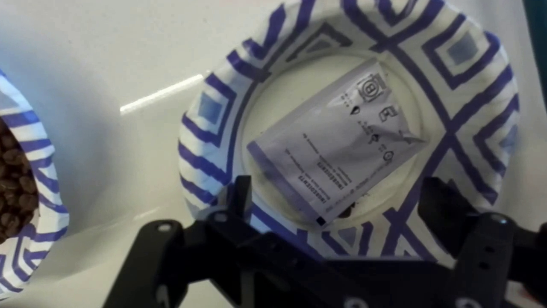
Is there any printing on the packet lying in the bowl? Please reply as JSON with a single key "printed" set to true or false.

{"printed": true}

How far does the pale desk at (x=141, y=51) sit from the sachet at (x=329, y=146) (cm)?

10.2 cm

Going by depth from the camera, is the sachet at (x=329, y=146) the nearer one relative to the patterned bowl at (x=205, y=107)?

no

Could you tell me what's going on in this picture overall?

A black gripper hovers over a blue-and-white patterned bowl that holds a pale, printed packet. Another bowl with a similar pattern, filled with small brown pieces, is partly visible at the left edge. Both sit on a shiny white surface.

What's the camera depth reading for the spot at pixel (x=214, y=22) (cm)?

14.3 cm

which one closer to camera, the spot at pixel (x=526, y=240) or the pale desk at (x=141, y=51)?

the spot at pixel (x=526, y=240)

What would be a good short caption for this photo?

A black gripper reaches over a patterned bowl with a small packet inside.

